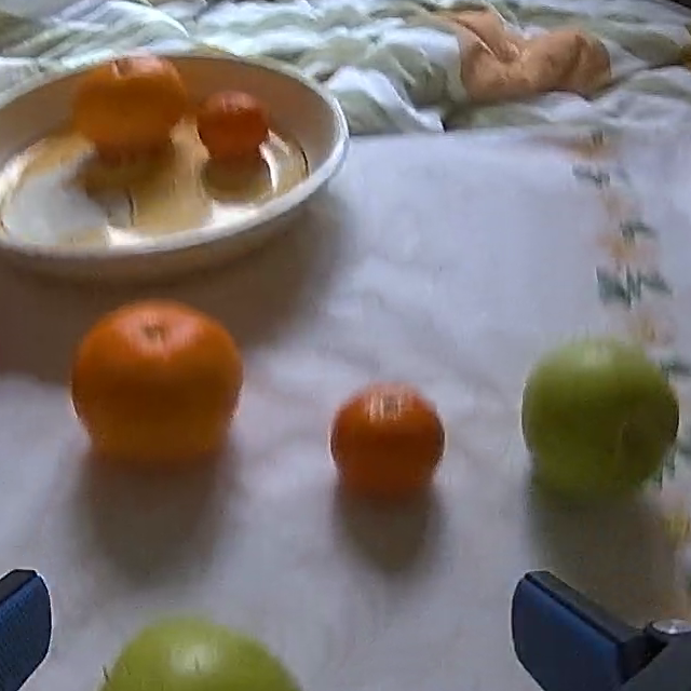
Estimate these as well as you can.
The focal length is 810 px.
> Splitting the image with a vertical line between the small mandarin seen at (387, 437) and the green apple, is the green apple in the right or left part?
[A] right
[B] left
[A] right
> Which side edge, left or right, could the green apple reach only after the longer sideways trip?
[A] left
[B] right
[A] left
